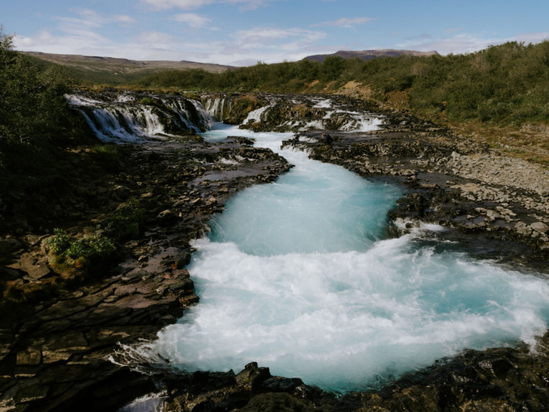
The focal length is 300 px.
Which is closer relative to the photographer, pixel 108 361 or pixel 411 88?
pixel 108 361

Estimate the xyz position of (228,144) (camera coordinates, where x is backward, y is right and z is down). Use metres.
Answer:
(-25.18, -3.84, -5.21)

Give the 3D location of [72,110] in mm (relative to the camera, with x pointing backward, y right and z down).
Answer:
(-22918, -14957, -7049)

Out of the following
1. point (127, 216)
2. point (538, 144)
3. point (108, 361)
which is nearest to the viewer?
point (108, 361)

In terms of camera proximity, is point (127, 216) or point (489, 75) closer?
point (127, 216)

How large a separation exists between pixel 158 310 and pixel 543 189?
16.3 m

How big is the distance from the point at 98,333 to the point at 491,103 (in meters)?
32.8

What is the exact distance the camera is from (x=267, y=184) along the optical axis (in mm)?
16480

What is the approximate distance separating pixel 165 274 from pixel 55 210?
5410 mm

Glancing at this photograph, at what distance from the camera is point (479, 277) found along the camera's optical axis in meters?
8.44

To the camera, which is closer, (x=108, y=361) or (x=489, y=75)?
(x=108, y=361)

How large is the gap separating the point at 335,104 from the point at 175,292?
1379 inches

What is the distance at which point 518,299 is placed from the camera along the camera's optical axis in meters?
7.41

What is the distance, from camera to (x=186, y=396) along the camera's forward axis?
5.24 m

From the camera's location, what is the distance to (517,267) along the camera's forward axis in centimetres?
861

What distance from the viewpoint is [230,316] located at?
25.1 feet

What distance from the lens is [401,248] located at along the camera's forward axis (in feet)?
34.2

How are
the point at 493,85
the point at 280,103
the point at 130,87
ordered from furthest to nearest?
the point at 130,87 → the point at 280,103 → the point at 493,85

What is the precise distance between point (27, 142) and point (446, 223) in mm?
16271

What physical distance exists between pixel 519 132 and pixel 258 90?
48968mm

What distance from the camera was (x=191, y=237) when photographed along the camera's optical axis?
36.4ft

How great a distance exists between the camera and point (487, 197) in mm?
12838

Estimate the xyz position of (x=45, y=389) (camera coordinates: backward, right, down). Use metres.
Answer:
(-5.07, -3.74, 3.01)
